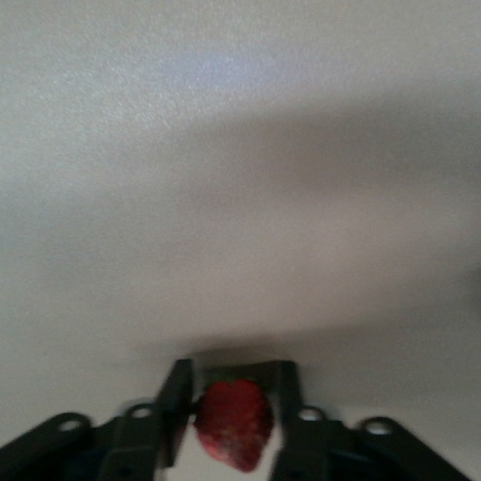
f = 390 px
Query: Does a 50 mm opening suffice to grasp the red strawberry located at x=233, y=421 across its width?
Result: yes
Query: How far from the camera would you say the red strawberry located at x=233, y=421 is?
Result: 136 mm
